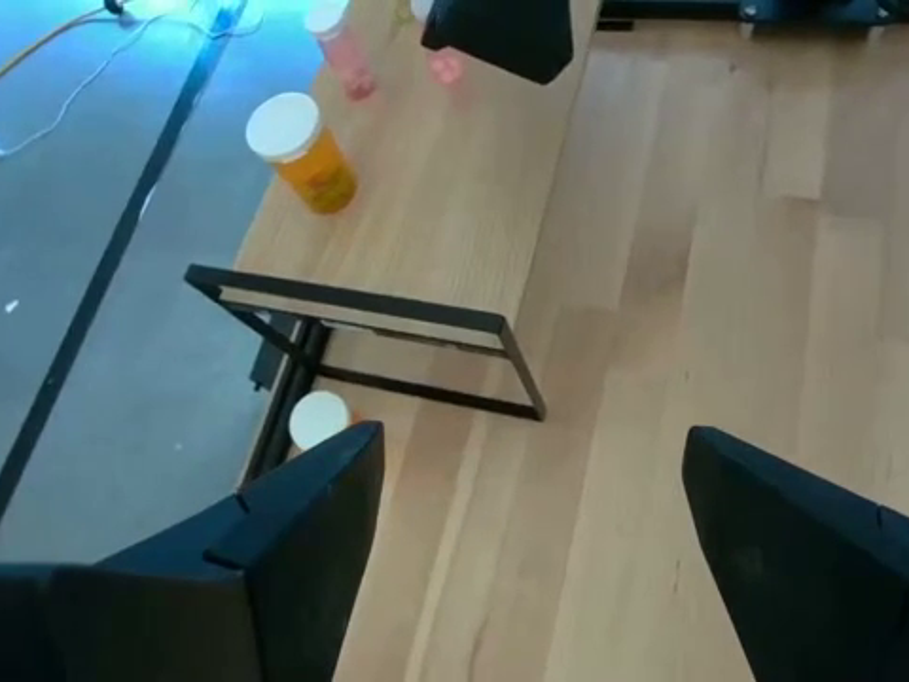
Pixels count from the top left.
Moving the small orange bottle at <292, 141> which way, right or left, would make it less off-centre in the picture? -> right
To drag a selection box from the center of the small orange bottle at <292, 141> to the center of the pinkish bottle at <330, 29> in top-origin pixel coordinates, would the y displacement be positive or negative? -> negative
